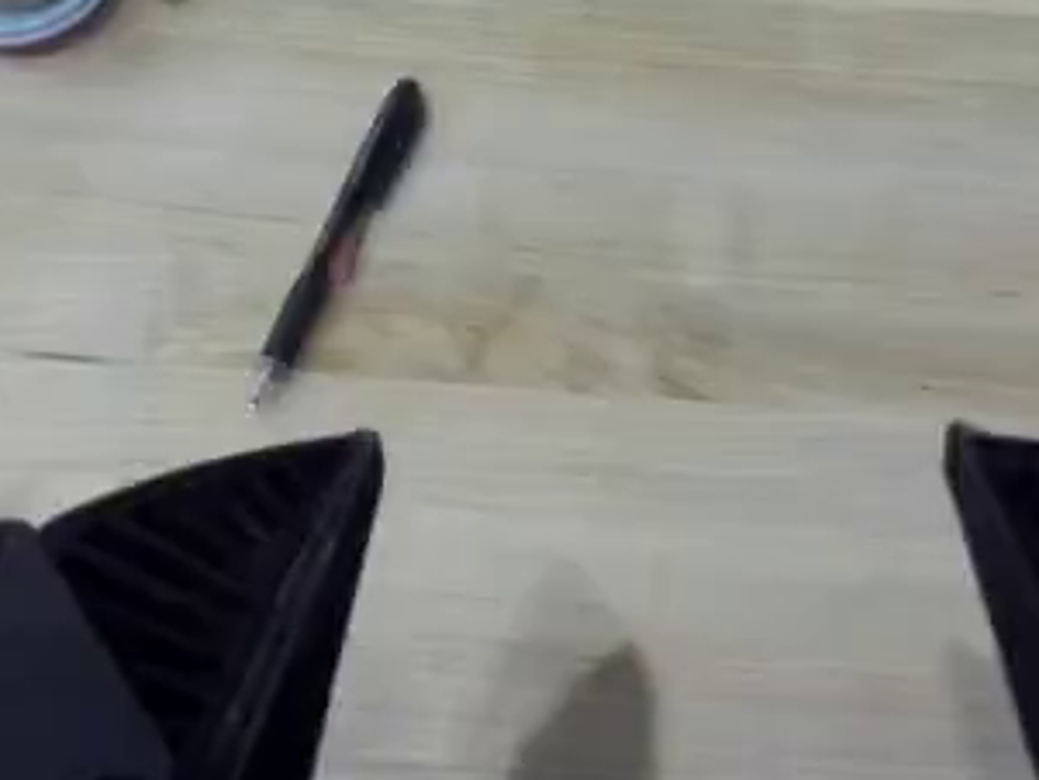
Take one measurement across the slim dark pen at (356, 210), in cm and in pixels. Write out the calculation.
True span: about 13.7 cm
Edges: (259, 404), (417, 89)
Span in the image = sqrt((417 - 259)^2 + (404 - 89)^2) = 352 px
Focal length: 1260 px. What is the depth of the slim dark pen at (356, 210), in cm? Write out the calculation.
Distance from the camera = focal length * true span / span in the image = 1260 * 13.7 / 352 = 49.0 cm
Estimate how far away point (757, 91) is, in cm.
50.8
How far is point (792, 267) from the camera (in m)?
0.474
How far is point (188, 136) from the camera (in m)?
0.498
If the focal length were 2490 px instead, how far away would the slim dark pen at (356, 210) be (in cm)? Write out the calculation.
Distance from the camera = focal length * true span / span in the image = 2490 * 13.7 / 352 = 96.9 cm
